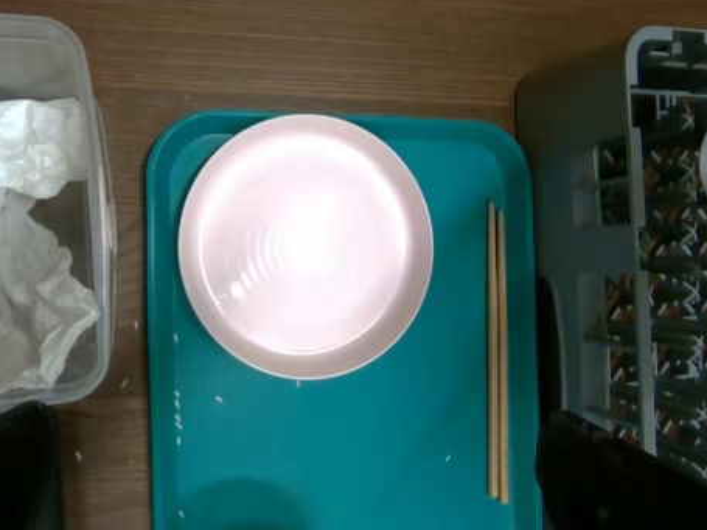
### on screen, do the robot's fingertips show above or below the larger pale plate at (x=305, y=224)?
In the picture, the robot's fingertips are below the larger pale plate at (x=305, y=224).

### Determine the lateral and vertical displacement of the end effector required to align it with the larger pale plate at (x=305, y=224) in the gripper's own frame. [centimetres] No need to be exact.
Move 1 centimetre right and 8 centimetres down.

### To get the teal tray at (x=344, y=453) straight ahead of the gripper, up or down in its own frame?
The gripper should go down.

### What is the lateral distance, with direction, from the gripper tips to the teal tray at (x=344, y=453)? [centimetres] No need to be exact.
3 centimetres right, roughly.

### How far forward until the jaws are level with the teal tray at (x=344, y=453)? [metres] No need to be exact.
0.21 metres from the fingertips.

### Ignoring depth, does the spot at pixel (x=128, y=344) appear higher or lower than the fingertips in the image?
In the image, the spot at pixel (x=128, y=344) appears higher than the fingertips.

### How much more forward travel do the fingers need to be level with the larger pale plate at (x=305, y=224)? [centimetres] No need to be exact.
28 centimetres in the pointing direction.

